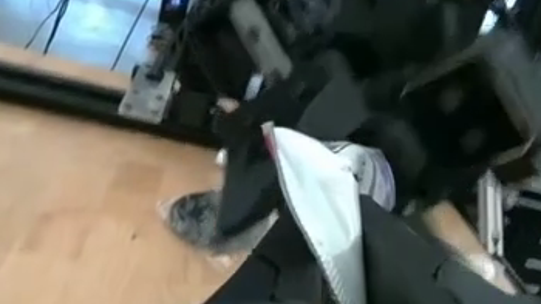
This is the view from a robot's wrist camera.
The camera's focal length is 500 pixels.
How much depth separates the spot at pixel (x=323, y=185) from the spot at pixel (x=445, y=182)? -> 11.5 cm.
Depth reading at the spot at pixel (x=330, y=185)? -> About 9.6 cm.
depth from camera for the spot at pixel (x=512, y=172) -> Its depth is about 20.0 cm.
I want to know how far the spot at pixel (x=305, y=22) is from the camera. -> Somewhere near 21.3 cm.
